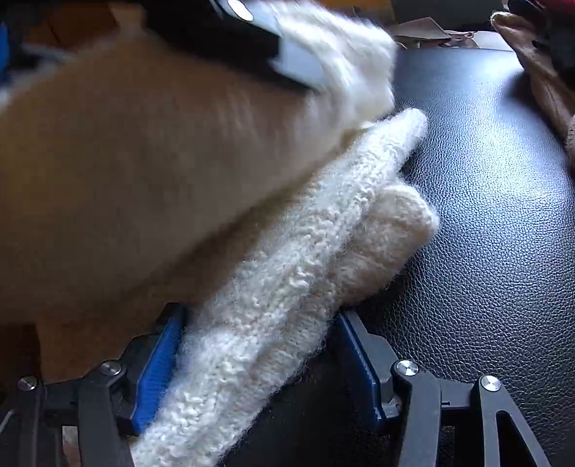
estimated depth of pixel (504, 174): 6.0 inches
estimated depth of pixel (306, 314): 4.2 inches
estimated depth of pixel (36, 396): 2.0 inches
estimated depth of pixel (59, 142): 2.6 inches
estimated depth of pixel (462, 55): 11.7 inches
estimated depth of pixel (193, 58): 3.1 inches
